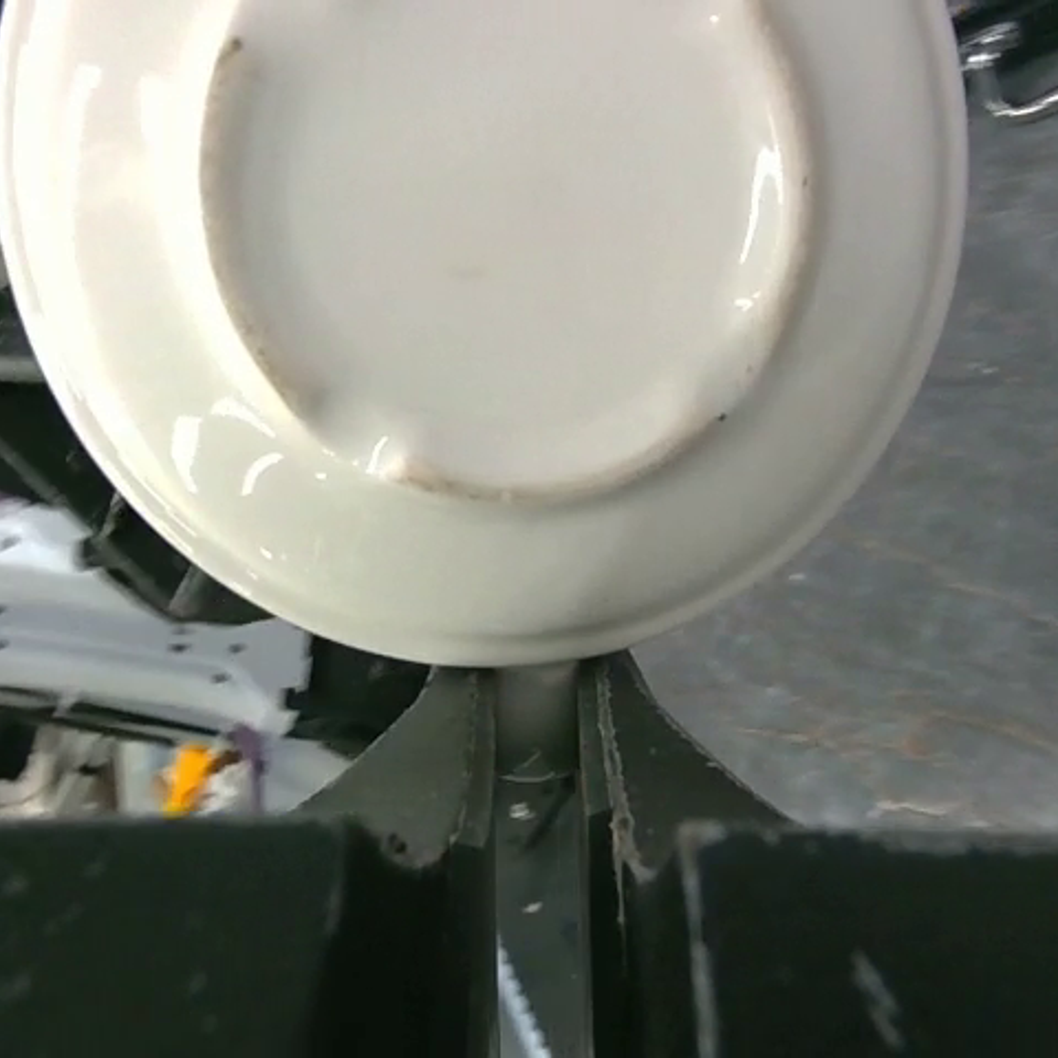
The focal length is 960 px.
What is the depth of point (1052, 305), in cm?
42.1
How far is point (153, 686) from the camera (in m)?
0.478
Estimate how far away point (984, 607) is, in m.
0.401
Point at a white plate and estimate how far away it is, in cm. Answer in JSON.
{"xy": [486, 270], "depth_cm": 9.4}
